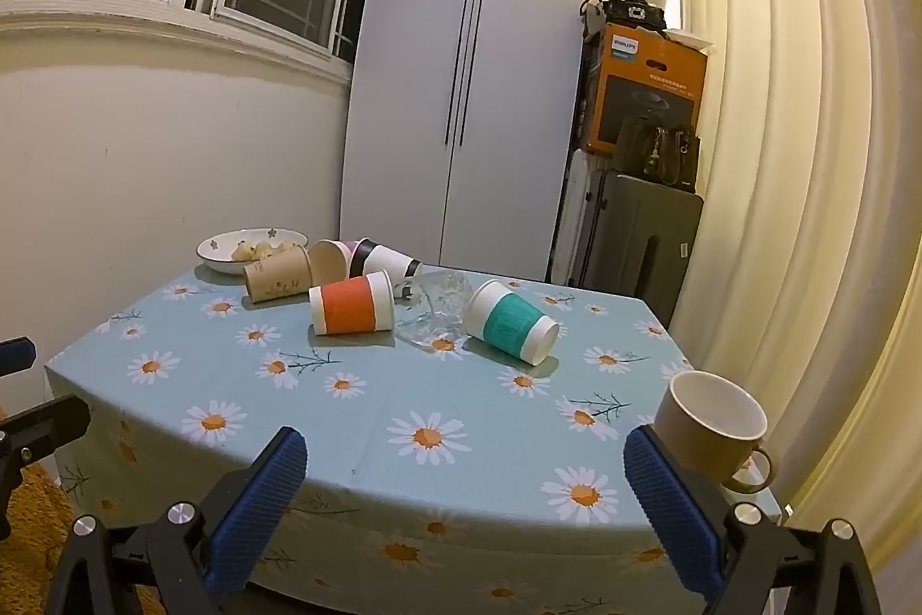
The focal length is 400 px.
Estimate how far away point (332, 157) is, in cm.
162.1
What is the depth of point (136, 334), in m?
0.366
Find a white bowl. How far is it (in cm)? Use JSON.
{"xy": [221, 248], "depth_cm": 62.4}
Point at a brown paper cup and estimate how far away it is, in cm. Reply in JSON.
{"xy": [275, 277], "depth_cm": 47.6}
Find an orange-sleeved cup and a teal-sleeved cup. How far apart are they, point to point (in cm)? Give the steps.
Orange-sleeved cup: pixel (361, 303), depth ≈ 42.1 cm
Teal-sleeved cup: pixel (497, 315), depth ≈ 42.6 cm
Gap in the image plane ≈ 14.8 cm
Depth gap = 42.6 − 42.1 = 0.5 cm
Straight-line distance = √(gap in the image plane² + depth gap²) = √(14.8² + 0.5²) = 14.8 cm
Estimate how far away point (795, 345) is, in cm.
71.6
